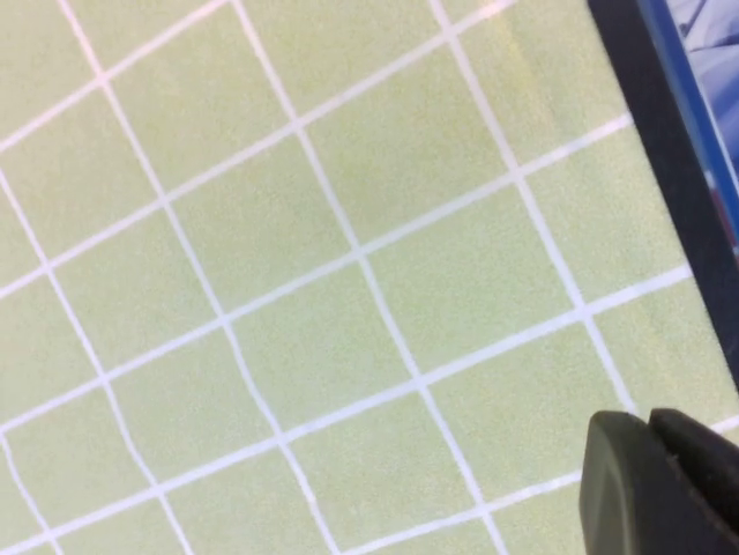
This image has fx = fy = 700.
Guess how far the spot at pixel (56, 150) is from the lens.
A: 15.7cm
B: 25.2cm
B
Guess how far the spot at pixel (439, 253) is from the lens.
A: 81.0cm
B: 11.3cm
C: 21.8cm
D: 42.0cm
C
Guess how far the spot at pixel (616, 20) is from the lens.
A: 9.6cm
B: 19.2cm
B
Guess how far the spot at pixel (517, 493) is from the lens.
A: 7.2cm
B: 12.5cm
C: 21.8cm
C
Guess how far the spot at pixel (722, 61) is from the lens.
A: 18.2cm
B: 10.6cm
A
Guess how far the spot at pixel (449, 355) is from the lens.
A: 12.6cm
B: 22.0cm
B
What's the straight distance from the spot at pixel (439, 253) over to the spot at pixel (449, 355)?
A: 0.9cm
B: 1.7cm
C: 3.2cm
C
